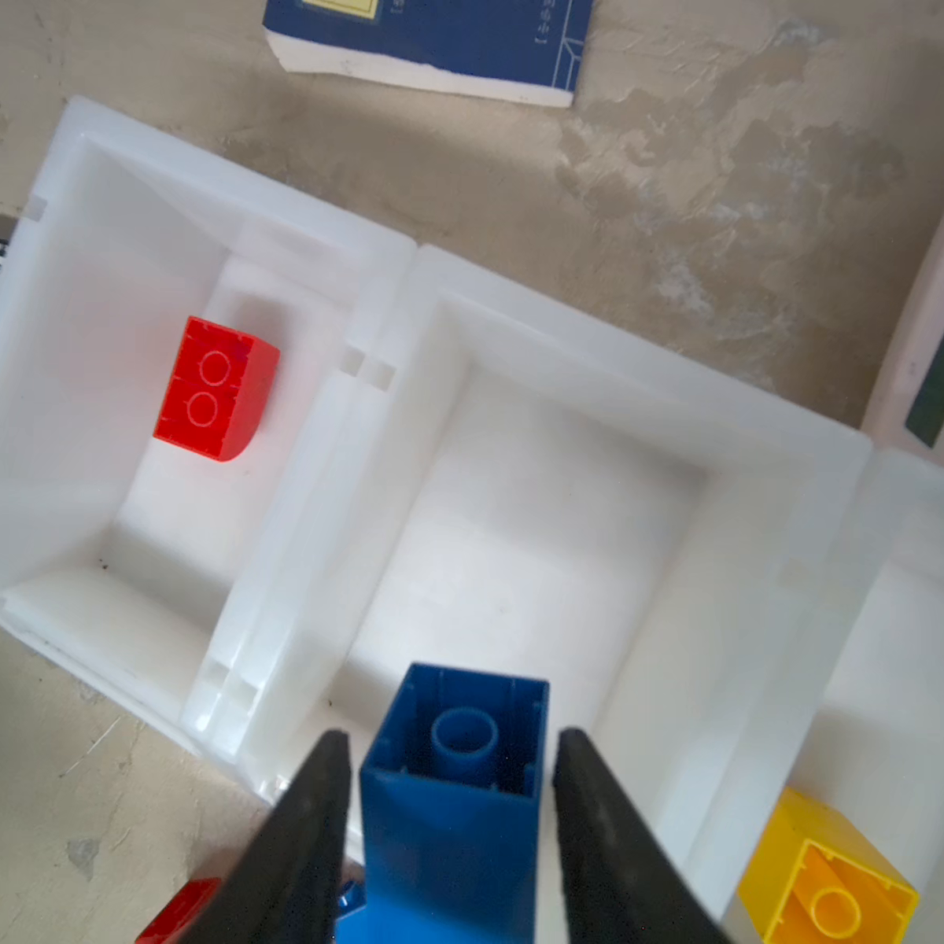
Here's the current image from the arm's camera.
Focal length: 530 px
Q: Is the list [the red brick located at (x=215, y=390), the blue brick located at (x=455, y=785)] already sorted by image x from largest to smallest, with x growing rightward?
A: No.
Q: If the photo is flipped horizontally, on which side of the blue brick located at (x=455, y=785) would the red brick located at (x=215, y=390) appear: right or left?
A: Right.
Q: If you crop this photo from the top edge downward, is the blue brick located at (x=455, y=785) the last of the two to be cut away, compared with the red brick located at (x=215, y=390)?
A: Yes.
